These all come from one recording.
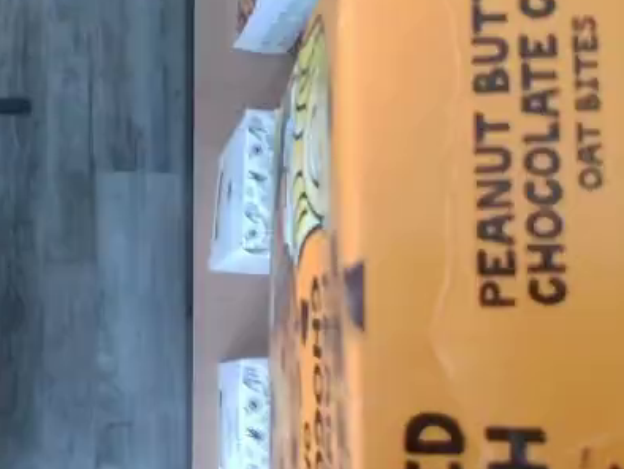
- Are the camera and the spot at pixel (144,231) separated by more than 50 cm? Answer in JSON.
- {"value": true}
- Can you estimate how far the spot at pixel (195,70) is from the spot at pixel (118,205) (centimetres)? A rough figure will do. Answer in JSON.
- {"value_cm": 17}
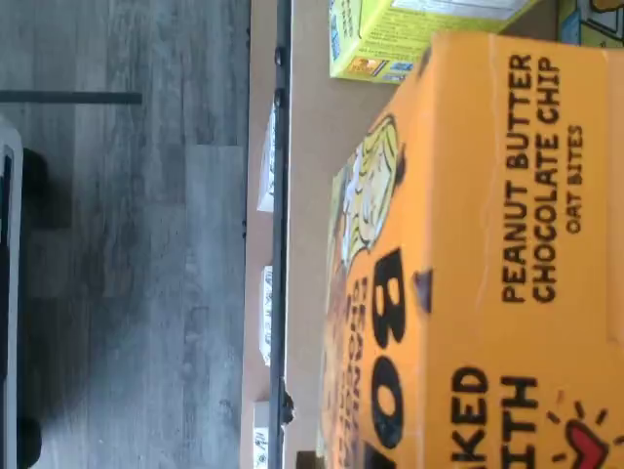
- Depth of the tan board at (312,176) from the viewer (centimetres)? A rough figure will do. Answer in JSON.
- {"value_cm": 26}
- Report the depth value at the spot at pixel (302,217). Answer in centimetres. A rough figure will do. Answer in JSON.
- {"value_cm": 26}
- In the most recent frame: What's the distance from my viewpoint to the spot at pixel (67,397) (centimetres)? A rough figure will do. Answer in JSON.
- {"value_cm": 90}
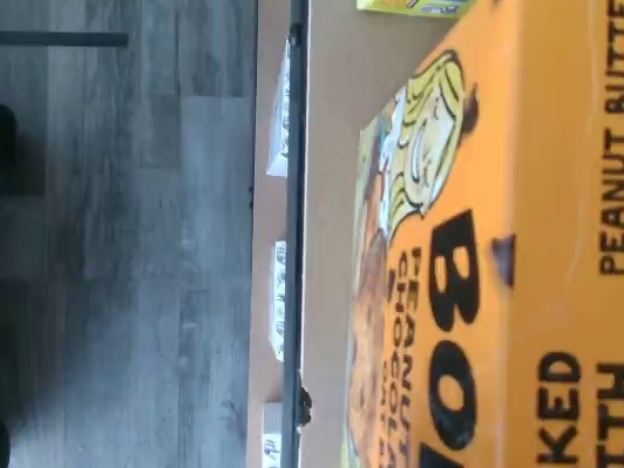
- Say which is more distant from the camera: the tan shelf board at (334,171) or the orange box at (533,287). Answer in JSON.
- {"value": "tan shelf board"}
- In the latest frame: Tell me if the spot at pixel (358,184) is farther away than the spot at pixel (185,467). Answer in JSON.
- {"value": false}
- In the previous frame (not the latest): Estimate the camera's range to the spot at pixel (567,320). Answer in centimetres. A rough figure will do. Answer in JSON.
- {"value_cm": 11}
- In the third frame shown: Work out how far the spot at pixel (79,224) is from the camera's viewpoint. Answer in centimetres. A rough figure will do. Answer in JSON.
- {"value_cm": 94}
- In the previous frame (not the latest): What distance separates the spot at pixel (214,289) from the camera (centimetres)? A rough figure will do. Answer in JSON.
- {"value_cm": 95}
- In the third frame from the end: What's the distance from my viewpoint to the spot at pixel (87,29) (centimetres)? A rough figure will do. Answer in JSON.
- {"value_cm": 104}
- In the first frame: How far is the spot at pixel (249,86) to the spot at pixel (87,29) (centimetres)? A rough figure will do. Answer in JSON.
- {"value_cm": 20}
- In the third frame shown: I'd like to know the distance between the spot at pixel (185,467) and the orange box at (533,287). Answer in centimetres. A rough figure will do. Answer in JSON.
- {"value_cm": 90}
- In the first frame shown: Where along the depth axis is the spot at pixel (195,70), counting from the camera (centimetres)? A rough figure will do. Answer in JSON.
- {"value_cm": 99}
